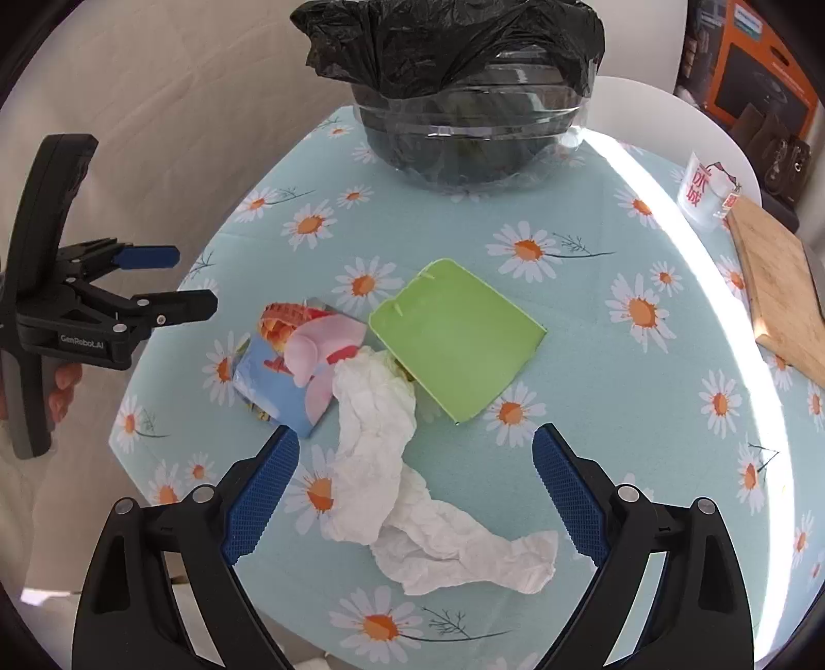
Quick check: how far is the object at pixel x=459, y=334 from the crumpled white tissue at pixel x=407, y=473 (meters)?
0.086 m
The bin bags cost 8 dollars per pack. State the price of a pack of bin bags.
8 dollars
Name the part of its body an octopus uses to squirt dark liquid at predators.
An octopus squirts ink through its siphon.
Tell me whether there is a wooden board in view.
Yes, a wooden board is on the right side.
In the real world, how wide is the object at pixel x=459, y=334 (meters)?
0.089 m
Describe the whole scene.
A table with a light blue daisy cloth holds crumpled tissues, a colorful wrapper and a flat green item. A clear container lined with a black bag stands at the back, and a paper cup and a wooden board are on the right. Black gripper jaws with blue pads reach in from the bottom, and another gripper is on the left.
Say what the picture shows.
Crumpled white tissues, a flat green item and a colorful wrapper lie on a daisy-patterned table, with gripper jaws in the foreground.
